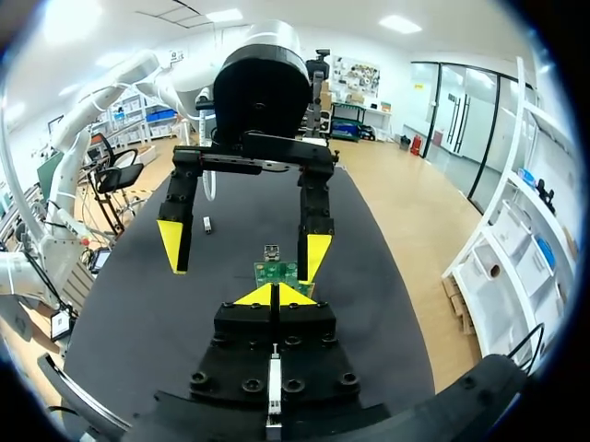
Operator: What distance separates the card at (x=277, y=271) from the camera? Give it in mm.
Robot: 196 millimetres.
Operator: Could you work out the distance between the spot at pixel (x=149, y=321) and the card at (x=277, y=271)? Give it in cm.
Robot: 26.5 centimetres.
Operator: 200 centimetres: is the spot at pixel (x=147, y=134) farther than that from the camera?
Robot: Yes.
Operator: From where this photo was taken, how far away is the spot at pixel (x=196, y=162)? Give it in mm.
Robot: 143 millimetres.
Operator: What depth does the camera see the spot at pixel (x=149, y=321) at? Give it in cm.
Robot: 24.2 centimetres.
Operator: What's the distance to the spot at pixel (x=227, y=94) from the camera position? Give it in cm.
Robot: 11.0 centimetres.
